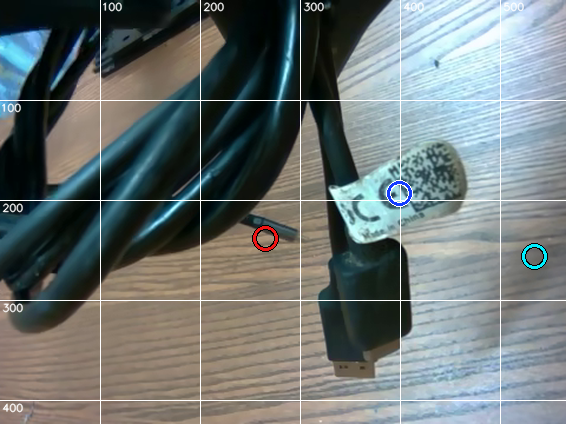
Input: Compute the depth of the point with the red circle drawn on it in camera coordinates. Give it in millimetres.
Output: 362 mm
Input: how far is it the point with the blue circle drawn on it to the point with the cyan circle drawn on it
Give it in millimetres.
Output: 226 mm
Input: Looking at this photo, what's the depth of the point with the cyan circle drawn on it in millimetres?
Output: 246 mm
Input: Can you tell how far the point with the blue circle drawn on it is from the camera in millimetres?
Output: 72 mm
